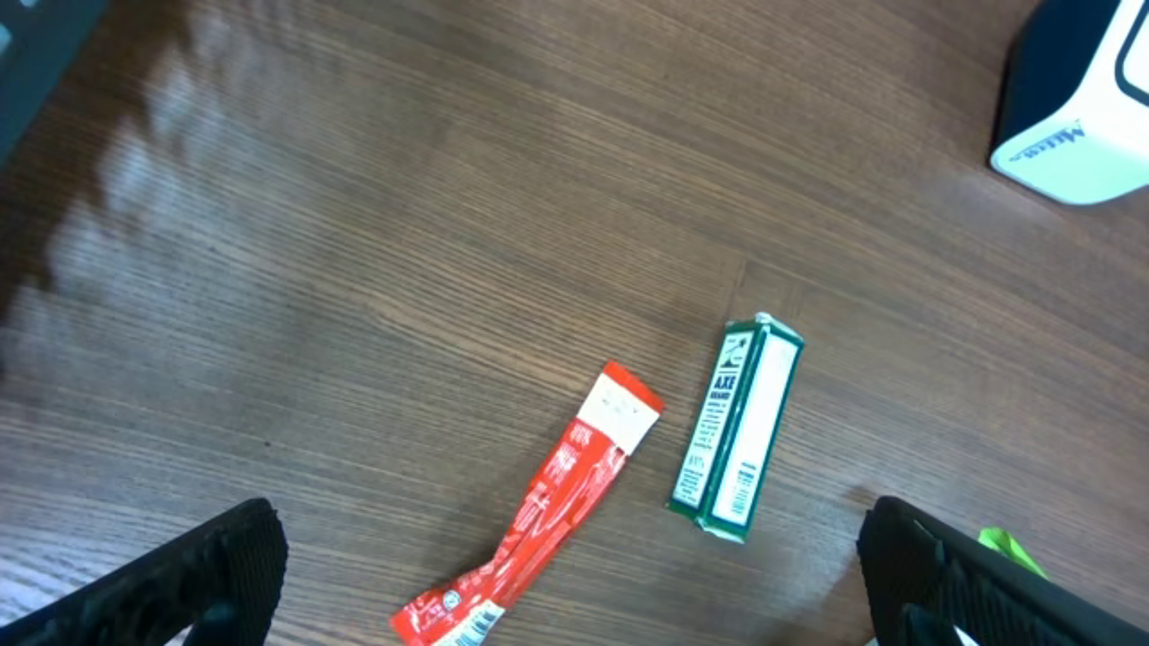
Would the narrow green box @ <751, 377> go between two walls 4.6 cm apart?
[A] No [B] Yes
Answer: [B]
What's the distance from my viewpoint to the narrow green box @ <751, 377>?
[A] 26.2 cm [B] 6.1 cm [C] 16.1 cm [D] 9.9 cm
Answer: [A]
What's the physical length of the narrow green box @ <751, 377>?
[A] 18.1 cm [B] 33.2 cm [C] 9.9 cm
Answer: [C]
